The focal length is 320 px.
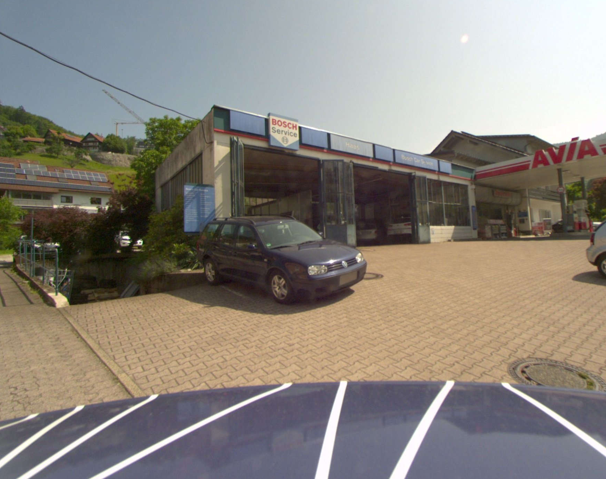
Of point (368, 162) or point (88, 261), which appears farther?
point (88, 261)

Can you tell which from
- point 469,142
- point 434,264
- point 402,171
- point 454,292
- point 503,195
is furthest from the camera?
point 469,142

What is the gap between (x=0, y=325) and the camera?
619 cm

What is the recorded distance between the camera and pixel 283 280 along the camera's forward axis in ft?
17.2

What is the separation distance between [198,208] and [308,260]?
579cm

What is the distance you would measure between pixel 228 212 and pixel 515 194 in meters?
22.9

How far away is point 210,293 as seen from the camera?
7.39 meters

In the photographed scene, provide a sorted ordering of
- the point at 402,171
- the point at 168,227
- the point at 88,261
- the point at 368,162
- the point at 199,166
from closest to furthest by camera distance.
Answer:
1. the point at 168,227
2. the point at 199,166
3. the point at 368,162
4. the point at 402,171
5. the point at 88,261

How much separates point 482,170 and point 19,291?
72.6 ft

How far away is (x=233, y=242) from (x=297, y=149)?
21.6ft

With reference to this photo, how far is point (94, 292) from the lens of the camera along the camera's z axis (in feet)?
52.8

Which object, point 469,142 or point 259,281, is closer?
point 259,281

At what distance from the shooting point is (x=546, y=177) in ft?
61.2

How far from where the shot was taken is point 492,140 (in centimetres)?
2721

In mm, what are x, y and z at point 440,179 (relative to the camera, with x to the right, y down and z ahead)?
(8113, -3539, 17474)

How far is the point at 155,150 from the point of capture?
43.6 meters

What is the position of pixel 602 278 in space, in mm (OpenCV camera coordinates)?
(6511, 873, 6103)

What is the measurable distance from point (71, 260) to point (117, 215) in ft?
10.0

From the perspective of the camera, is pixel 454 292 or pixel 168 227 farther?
pixel 168 227

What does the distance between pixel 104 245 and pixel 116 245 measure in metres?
0.54

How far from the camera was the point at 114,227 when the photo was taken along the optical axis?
1674cm

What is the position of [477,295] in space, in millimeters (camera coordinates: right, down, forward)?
(3462, 1098, 5876)

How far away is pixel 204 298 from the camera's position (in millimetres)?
7036
